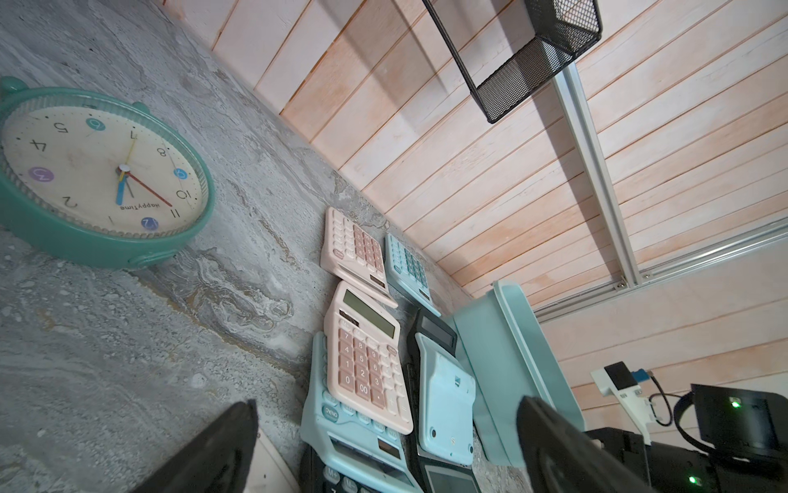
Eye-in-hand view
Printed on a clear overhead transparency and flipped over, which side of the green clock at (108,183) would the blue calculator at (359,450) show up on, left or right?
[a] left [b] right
a
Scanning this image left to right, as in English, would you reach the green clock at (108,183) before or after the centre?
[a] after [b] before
b
